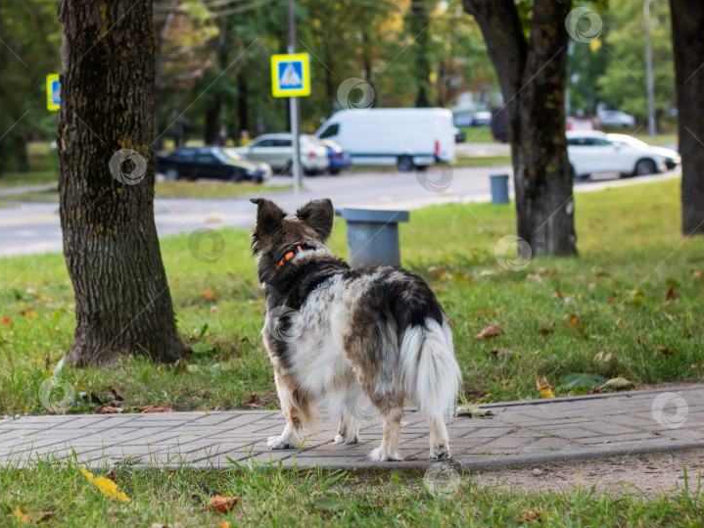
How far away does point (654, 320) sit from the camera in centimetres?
689

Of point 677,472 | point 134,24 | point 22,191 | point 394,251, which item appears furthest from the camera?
point 22,191

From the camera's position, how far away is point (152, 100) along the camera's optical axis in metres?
6.44

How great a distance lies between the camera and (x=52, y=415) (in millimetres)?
5401

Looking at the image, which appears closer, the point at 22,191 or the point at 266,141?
the point at 22,191

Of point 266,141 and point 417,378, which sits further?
point 266,141

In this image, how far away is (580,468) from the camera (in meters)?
4.17

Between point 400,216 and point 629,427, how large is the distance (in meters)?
4.69

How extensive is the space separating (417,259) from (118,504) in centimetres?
822

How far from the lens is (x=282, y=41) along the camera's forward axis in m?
44.9

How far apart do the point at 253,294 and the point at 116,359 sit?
130 inches

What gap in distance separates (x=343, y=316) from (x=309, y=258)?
519mm

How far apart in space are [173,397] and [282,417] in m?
0.88

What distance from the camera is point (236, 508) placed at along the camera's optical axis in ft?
12.1

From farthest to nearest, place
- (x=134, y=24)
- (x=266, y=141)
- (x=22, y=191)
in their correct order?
1. (x=266, y=141)
2. (x=22, y=191)
3. (x=134, y=24)

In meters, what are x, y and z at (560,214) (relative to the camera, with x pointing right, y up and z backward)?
(2.49, 0.60, -10.88)

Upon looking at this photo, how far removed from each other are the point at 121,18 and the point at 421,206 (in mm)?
16496

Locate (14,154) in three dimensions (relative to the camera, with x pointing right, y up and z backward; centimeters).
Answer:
(-1425, 462, -3820)

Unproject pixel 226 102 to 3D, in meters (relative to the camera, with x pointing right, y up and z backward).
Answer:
(-6.47, 8.34, -46.92)

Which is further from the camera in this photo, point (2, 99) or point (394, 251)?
point (2, 99)

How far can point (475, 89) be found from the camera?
67.5 meters

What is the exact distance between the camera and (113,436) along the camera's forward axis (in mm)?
4848

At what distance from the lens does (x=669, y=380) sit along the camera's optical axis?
583 centimetres
